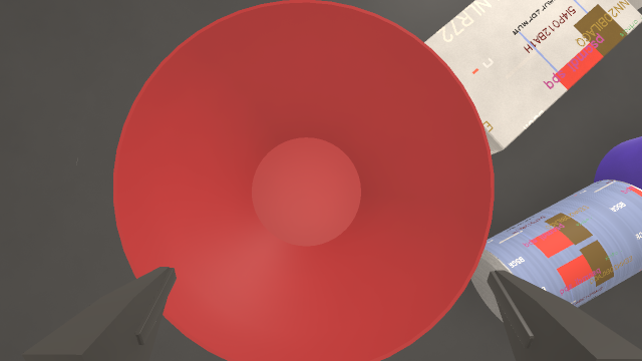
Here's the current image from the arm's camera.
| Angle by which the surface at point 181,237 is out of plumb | 36° |
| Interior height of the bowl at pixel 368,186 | 8.4 cm |
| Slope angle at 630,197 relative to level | 40° |
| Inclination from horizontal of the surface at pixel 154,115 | 60° |
